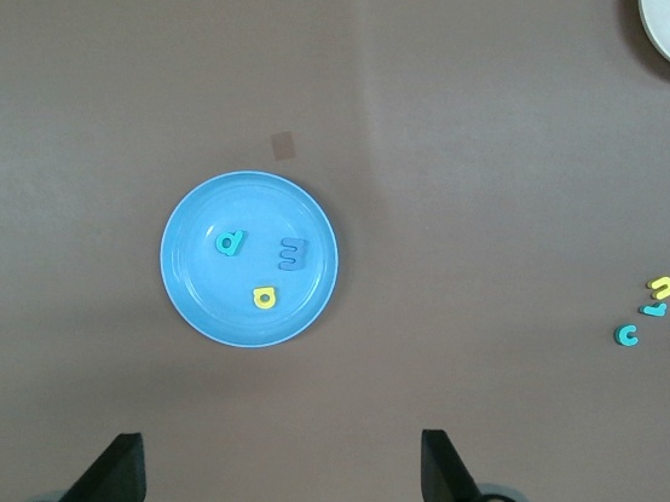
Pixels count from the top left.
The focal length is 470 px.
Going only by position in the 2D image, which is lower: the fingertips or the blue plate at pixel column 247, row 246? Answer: In the 2D image, the fingertips appear lower than the blue plate at pixel column 247, row 246.
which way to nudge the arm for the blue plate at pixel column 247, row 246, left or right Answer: Measured against the claw, the blue plate lies left.
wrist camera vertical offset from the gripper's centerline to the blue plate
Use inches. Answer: In the gripper's frame, the blue plate sits relative to its pointing line, up or down, at 1.9in up.
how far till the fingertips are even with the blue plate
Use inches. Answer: Looking down the gripper's axis, the fingertips are behind the blue plate by 15.0in.
